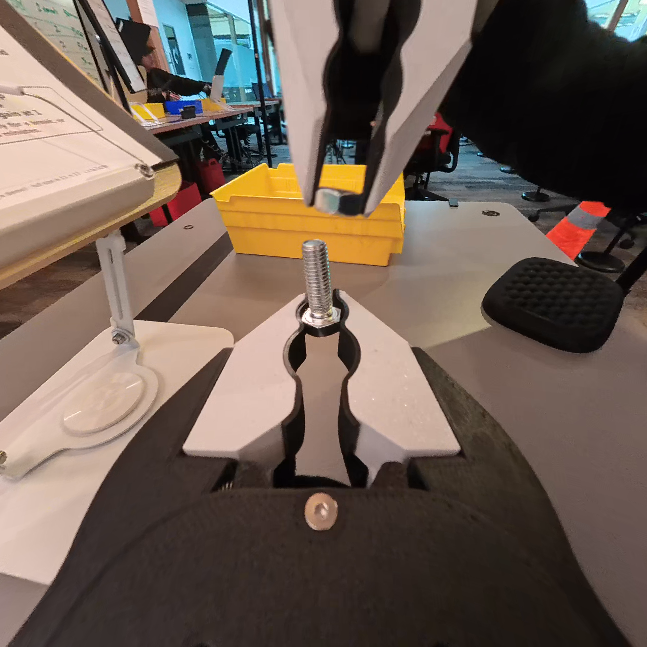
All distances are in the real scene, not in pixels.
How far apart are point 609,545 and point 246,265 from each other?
0.48 m

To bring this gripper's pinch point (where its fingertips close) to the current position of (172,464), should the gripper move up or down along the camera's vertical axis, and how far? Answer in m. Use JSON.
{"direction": "down", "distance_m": 0.047}

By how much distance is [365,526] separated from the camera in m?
0.05

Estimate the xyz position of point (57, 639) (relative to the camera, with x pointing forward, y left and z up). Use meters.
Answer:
(0.037, 0.036, -0.043)

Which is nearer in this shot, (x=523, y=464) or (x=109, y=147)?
(x=523, y=464)

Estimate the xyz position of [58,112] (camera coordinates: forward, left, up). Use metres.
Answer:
(0.194, 0.190, 0.151)

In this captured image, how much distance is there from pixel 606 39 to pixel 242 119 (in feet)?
13.31

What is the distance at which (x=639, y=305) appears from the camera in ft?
4.77

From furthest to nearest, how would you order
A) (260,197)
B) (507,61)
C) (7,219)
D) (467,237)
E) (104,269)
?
(467,237), (260,197), (104,269), (507,61), (7,219)

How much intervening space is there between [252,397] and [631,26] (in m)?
7.77

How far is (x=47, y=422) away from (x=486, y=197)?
3.45m

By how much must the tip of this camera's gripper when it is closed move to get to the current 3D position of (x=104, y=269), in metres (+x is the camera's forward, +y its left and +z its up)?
(0.089, 0.194, 0.033)

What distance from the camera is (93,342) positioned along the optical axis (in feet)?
1.03

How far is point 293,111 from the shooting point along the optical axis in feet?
0.30

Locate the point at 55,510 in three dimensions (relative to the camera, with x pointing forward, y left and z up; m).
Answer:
(0.189, 0.187, -0.130)

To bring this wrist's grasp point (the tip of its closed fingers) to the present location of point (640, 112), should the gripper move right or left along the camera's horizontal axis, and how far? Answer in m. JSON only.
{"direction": "right", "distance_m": 0.225}

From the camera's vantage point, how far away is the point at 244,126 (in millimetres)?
3743

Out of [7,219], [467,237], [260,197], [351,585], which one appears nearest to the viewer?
[351,585]

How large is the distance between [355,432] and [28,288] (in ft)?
8.13

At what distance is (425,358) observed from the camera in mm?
90

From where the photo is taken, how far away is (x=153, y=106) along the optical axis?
221.3cm

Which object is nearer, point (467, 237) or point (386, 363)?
point (386, 363)

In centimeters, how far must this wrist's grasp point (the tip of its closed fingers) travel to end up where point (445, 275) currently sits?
32.3

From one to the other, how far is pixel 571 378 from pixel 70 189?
42.3 cm

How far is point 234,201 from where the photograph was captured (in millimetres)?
406

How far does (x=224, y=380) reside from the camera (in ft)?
0.27
